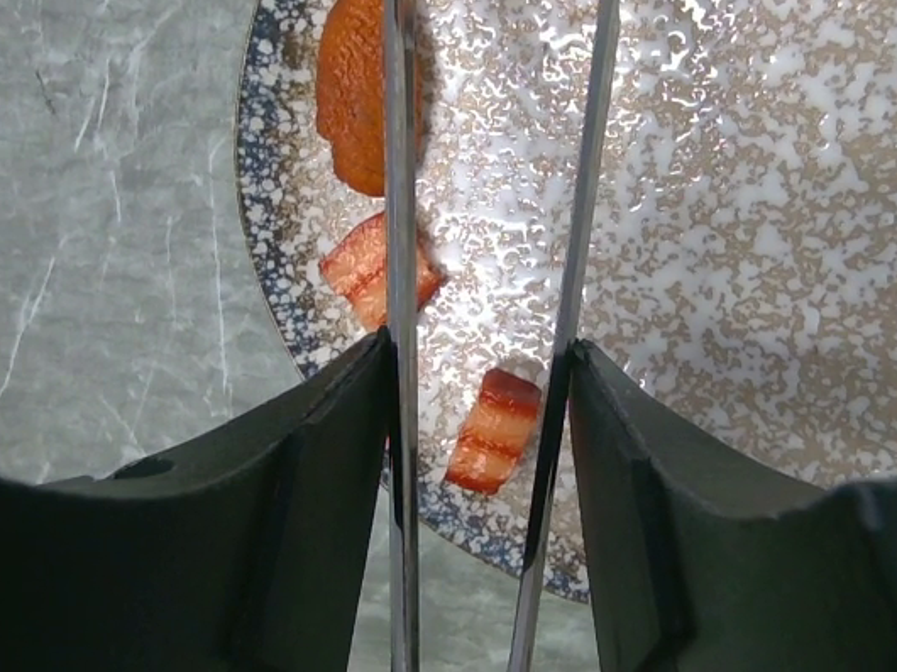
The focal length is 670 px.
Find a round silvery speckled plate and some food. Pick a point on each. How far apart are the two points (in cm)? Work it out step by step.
Round silvery speckled plate: at (819, 271), depth ≈ 18.3 cm
Food: at (500, 424), depth ≈ 20.0 cm
Offset in the image plane ≈ 10.0 cm
Depth offset = 20.0 - 18.3 = 1.7 cm
Distance = sqrt(offset in the image plane^2 + depth offset^2) = sqrt(10.0^2 + 1.7^2) = 10.1 cm
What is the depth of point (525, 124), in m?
0.200
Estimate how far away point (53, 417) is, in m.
0.296
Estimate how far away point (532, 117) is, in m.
0.199
